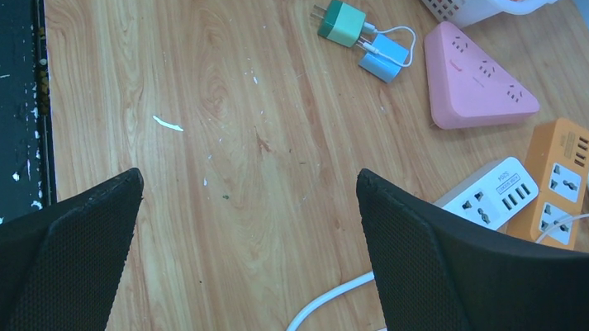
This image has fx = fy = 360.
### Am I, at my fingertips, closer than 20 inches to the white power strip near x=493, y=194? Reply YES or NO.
YES

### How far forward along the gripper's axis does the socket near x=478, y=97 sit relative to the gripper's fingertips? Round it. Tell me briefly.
Around 8 inches forward.

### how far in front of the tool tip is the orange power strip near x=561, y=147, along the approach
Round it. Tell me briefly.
6 inches or so.

